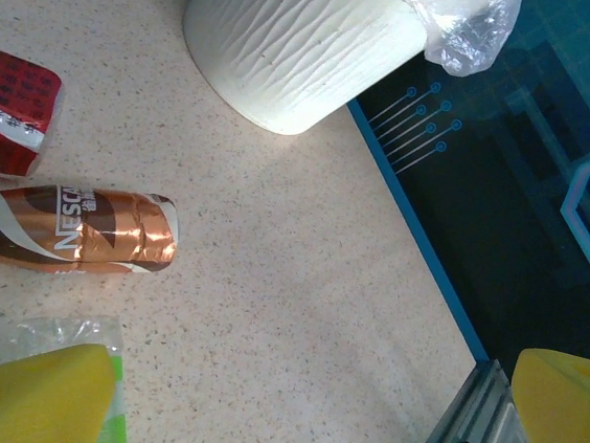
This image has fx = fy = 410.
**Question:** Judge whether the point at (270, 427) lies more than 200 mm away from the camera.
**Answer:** yes

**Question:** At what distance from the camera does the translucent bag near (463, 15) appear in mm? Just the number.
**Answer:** 381

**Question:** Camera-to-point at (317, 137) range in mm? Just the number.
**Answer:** 593

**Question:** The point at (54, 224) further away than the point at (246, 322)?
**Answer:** no

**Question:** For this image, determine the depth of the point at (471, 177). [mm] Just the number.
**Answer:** 663

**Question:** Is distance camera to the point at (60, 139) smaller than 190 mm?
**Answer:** no

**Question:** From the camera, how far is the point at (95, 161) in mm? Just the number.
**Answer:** 334

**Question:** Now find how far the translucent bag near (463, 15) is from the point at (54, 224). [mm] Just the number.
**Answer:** 388

